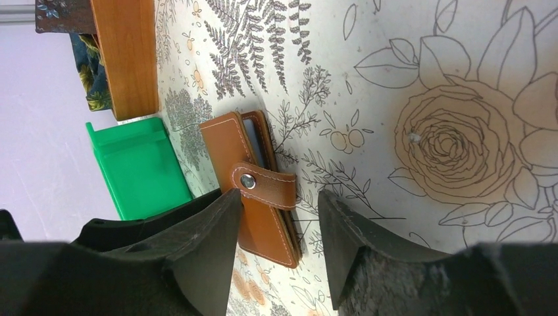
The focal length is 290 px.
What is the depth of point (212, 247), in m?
0.09
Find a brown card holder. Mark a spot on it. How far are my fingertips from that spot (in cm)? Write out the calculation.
Where the fingertips would meet: pixel (280, 196), depth ~ 14.9 cm
Brown card holder: pixel (268, 233), depth ~ 18.6 cm
Forward = object depth - fingertip depth = 18.6 - 14.9 = 3.7 cm
Right of the fingertips ~ -0.8 cm
Down from the fingertips ~ 2.9 cm
Distance = sqrt(forward**2 + right**2 + down**2) = sqrt(3.7**2 + (-0.8)**2 + 2.9**2) = 4.8 cm
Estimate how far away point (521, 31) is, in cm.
7.0
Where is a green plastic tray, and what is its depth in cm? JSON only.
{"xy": [132, 147], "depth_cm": 32.7}
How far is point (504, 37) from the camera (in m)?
0.07
